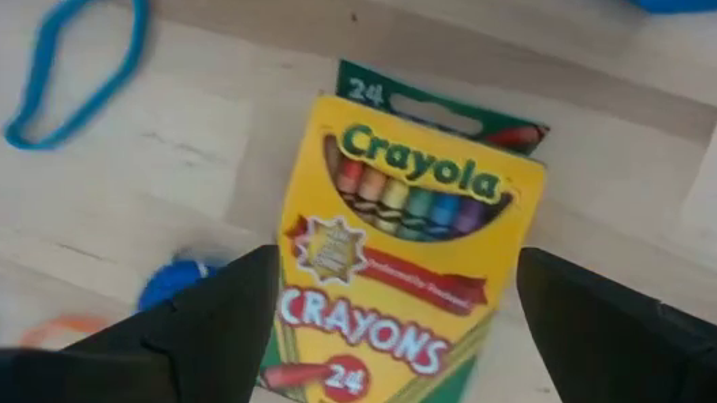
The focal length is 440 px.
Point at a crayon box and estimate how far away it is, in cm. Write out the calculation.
Position in the image: (412, 199)
Edge pixels: (278, 237), (495, 307)
Size in pixels = √((495 − 278)² + (307 − 237)²) = 228 px
True size ≈ 7.1 cm
Distance from the camera = focal length × true size ÷ size in pixels = 440 × 7.1 ÷ 228 = 13.7 cm
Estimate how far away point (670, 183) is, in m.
0.146
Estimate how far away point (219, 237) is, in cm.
16.7
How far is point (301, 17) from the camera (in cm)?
15.4
